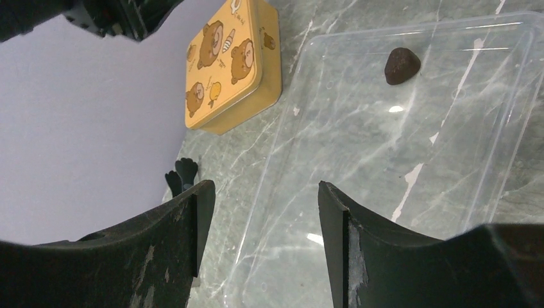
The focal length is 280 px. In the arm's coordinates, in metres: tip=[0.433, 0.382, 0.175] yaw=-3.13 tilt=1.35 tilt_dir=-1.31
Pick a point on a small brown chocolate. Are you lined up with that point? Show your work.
Small brown chocolate: at (403, 65)
Spot straight below the gripper: (401, 215)
Offset right in the image ≈ 0.033 m
Offset up in the image ≈ 0.132 m
Image right, in the arm's axes = (cos(yaw), sin(yaw)) = (cos(-3.13), sin(-3.13)) = (-1.000, -0.012)
Image up, in the arm's axes = (-sin(yaw), cos(yaw)) = (0.012, -1.000)
Move = offset right · image right + offset up · image up = 0.033 · (-1.000, -0.012) + 0.132 · (0.012, -1.000) = (-0.031, -0.132) m
Goal = tip + move = (0.433, 0.382) + (-0.031, -0.132) = (0.402, 0.250) m
Distance to move = √((-0.031)² + (-0.132)²) = 0.136 m
Lined up (within 0.02 m)? 0.136 ≥ 0.02, so no
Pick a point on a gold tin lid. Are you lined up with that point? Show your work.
Gold tin lid: at (223, 51)
Spot straight below the gripper: (401, 215)
Offset right in the image ≈ -0.200 m
Offset up in the image ≈ 0.264 m
Image right, in the arm's axes = (cos(yaw), sin(yaw)) = (cos(-3.13), sin(-3.13)) = (-1.000, -0.012)
Image up, in the arm's axes = (-sin(yaw), cos(yaw)) = (0.012, -1.000)
Move = offset right · image right + offset up · image up = -0.200 · (-1.000, -0.012) + 0.264 · (0.012, -1.000) = (0.203, -0.262) m
Goal = tip + move = (0.433, 0.382) + (0.203, -0.262) = (0.636, 0.120) m
Distance to move = √(0.203² + (-0.262)²) = 0.331 m
Lined up (within 0.02 m)? 0.331 ≥ 0.02, so no
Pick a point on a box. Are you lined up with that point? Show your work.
Box: at (233, 86)
Spot straight below the gripper: (401, 215)
Offset right in the image ≈ -0.177 m
Offset up in the image ≈ 0.191 m
Image right, in the arm's axes = (cos(yaw), sin(yaw)) = (cos(-3.13), sin(-3.13)) = (-1.000, -0.012)
Image up, in the arm's axes = (-sin(yaw), cos(yaw)) = (0.012, -1.000)
Move = offset right · image right + offset up · image up = -0.177 · (-1.000, -0.012) + 0.191 · (0.012, -1.000) = (0.179, -0.189) m
Goal = tip + move = (0.433, 0.382) + (0.179, -0.189) = (0.612, 0.193) m
Distance to move = √(0.179² + (-0.189)²) = 0.260 m
Lined up (within 0.02 m)? 0.260 ≥ 0.02, so no
